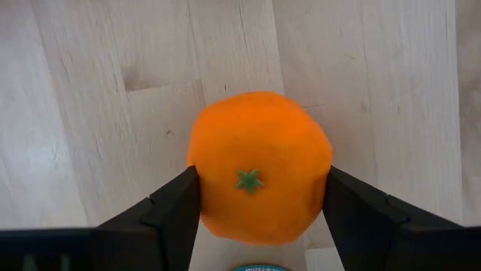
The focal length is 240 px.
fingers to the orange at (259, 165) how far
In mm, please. 19 millimeters.
